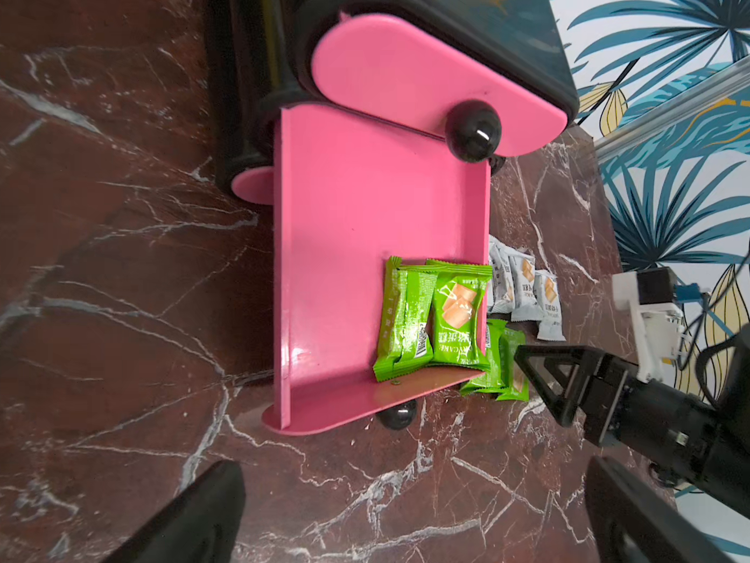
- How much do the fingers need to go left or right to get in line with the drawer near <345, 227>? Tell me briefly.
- Looks like 4.5 cm left.
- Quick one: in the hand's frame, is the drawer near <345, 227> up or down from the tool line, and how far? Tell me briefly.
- I'd say 0.2 cm up.
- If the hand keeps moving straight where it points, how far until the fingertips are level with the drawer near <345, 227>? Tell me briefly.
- Around 16.5 cm forward.
